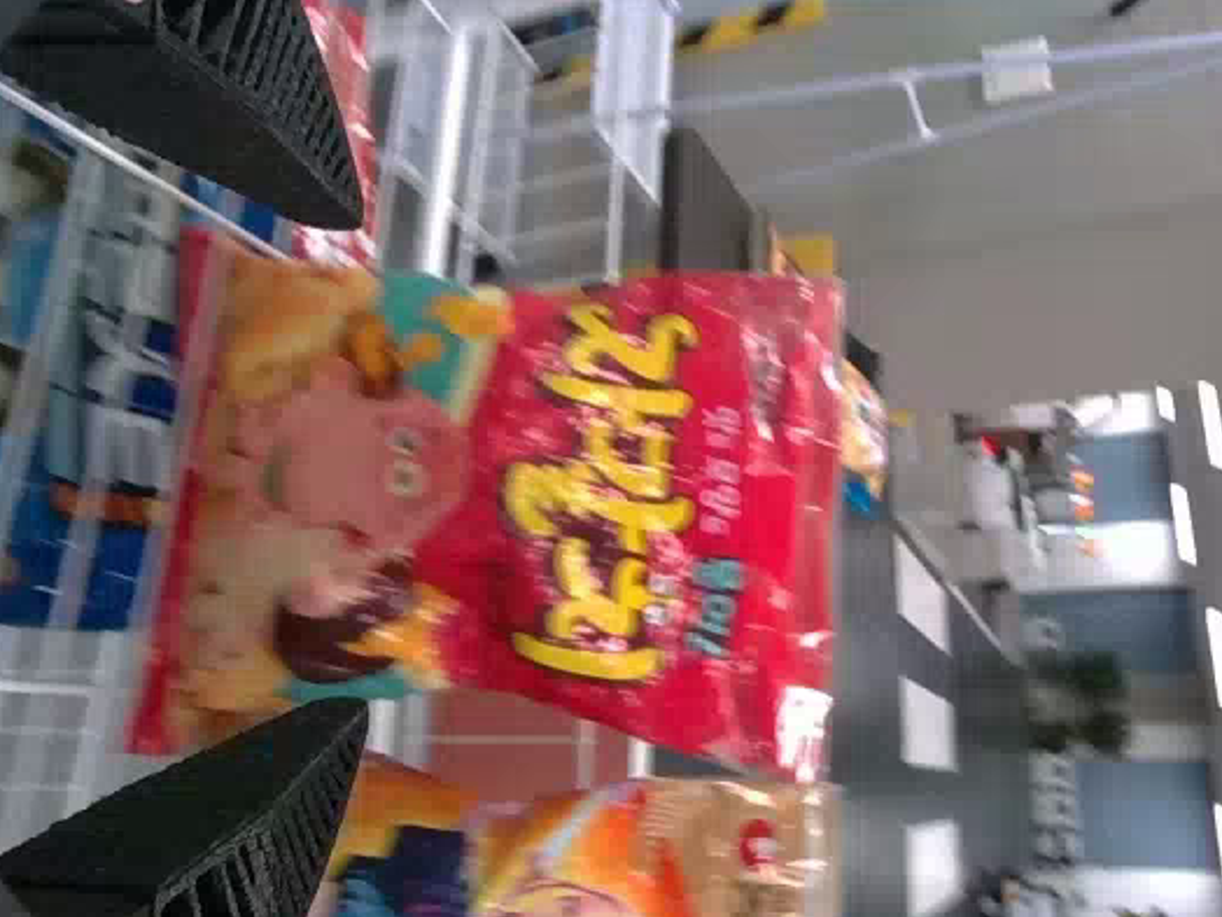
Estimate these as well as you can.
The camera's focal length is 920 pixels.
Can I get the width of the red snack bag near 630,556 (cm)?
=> 12.2 cm
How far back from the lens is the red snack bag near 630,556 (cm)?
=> 28.1 cm
